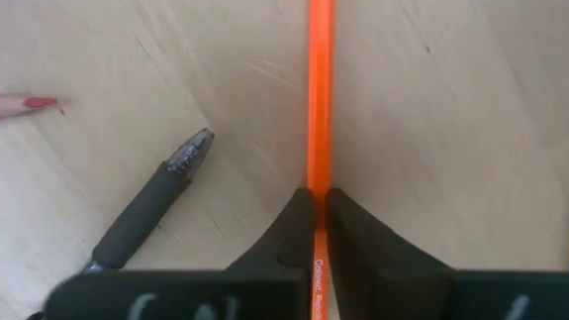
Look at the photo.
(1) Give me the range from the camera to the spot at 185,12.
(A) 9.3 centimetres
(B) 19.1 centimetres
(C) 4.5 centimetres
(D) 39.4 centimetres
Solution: A
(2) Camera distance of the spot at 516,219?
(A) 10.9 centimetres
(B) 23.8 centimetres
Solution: A
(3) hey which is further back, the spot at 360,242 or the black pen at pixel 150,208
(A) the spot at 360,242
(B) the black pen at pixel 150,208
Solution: B
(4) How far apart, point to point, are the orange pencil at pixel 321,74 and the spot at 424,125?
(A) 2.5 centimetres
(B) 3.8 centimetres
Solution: B
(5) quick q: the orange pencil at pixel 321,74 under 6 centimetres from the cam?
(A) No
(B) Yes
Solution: A
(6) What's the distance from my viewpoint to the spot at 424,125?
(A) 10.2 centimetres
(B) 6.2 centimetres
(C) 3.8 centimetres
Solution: A
